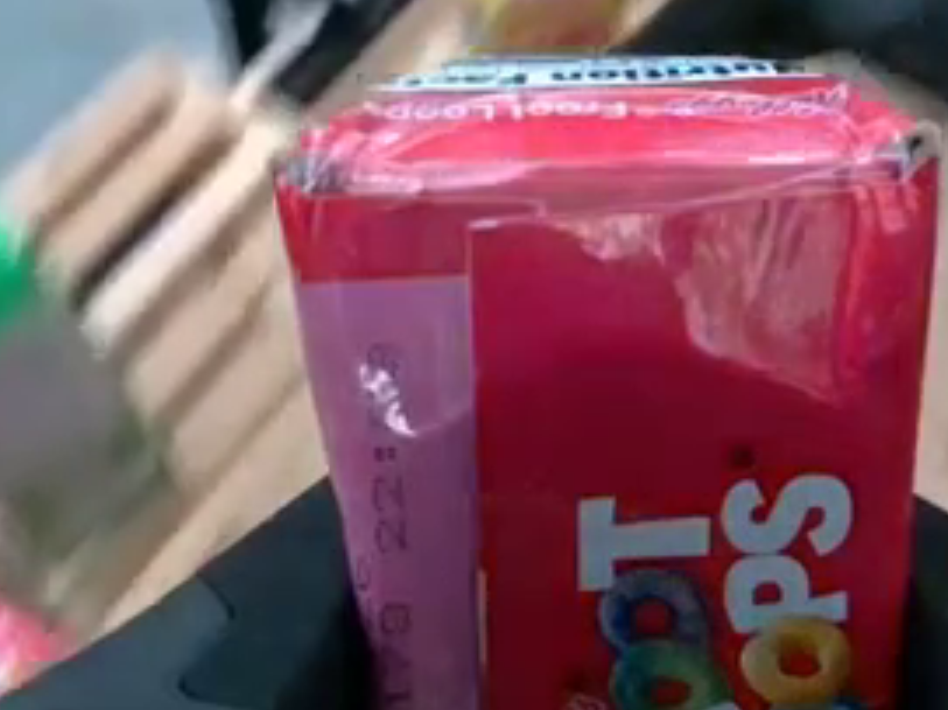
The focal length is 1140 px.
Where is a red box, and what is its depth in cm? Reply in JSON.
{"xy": [610, 243], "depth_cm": 6.4}
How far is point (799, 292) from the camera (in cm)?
6.5
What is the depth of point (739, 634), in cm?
6.9
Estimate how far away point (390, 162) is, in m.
0.065
